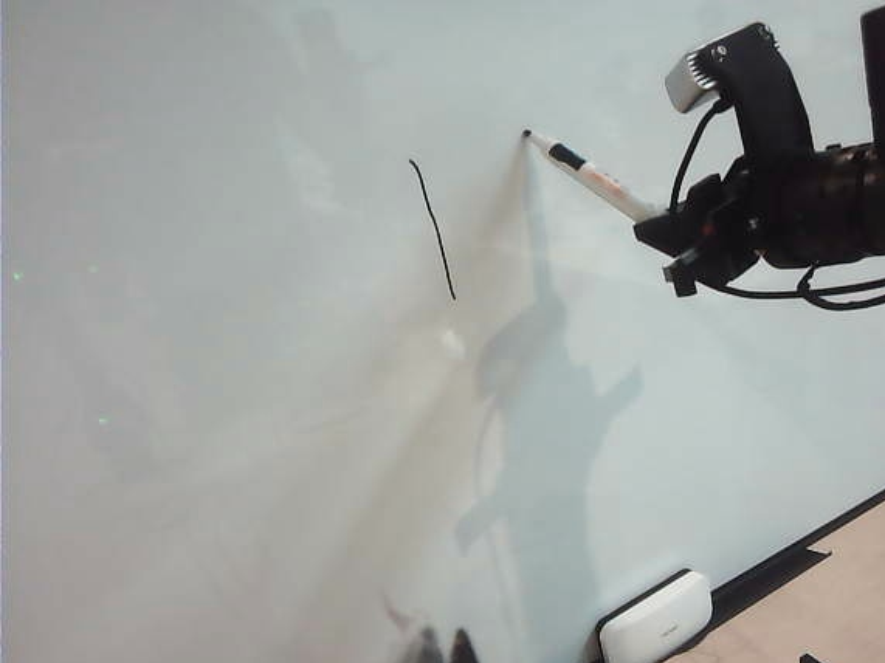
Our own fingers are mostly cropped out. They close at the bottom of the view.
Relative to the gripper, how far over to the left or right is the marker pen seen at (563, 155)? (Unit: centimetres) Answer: 4.3 to the right
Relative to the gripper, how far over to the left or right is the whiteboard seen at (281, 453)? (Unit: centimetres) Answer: 15.4 to the left
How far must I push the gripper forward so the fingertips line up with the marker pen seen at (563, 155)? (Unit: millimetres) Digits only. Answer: 442
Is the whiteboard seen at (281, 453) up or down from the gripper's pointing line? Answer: down
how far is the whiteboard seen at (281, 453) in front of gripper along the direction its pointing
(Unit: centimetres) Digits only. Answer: 33.9
